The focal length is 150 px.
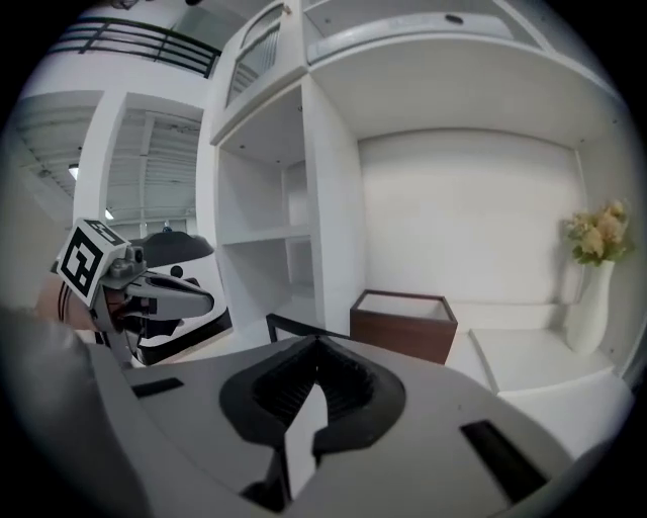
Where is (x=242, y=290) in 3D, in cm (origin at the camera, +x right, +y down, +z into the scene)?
(-20.5, 7.8, 36.9)

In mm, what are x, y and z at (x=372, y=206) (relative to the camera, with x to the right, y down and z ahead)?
(134, -141, 375)

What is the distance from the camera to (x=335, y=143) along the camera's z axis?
0.22 m

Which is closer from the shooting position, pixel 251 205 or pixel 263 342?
pixel 263 342

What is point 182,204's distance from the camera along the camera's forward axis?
2.88 m

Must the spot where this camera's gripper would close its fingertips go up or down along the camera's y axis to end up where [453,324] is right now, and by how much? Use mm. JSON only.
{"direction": "down", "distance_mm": 53}

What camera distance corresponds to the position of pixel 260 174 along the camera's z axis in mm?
395

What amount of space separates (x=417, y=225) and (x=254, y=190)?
1.429ft

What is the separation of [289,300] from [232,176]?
0.43 m

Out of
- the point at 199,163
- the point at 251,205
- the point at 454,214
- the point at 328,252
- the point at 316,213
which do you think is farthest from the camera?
the point at 199,163

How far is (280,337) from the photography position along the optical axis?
0.834 feet

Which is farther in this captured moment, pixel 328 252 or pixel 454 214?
pixel 454 214

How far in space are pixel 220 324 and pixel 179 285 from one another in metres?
0.61

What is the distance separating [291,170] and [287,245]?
10.59 inches

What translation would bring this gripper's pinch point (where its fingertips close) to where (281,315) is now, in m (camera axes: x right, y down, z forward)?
(-0.116, 0.116, 0.347)

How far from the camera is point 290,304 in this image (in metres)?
0.53

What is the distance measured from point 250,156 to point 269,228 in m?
0.21

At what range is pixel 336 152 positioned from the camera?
22.0 cm

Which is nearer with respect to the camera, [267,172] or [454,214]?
[454,214]

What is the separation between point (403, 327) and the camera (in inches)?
9.61

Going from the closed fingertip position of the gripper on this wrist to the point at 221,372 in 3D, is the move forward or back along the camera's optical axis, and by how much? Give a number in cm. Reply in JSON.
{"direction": "back", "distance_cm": 5.6}

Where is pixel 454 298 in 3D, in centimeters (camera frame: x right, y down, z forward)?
(32.5, 9.2, 29.7)

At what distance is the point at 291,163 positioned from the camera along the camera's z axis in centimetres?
43.4

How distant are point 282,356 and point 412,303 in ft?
1.07

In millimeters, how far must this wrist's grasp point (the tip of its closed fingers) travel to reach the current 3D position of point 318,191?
157

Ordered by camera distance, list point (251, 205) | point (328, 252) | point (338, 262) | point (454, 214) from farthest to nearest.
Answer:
point (251, 205), point (454, 214), point (338, 262), point (328, 252)

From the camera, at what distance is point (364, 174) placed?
367 millimetres
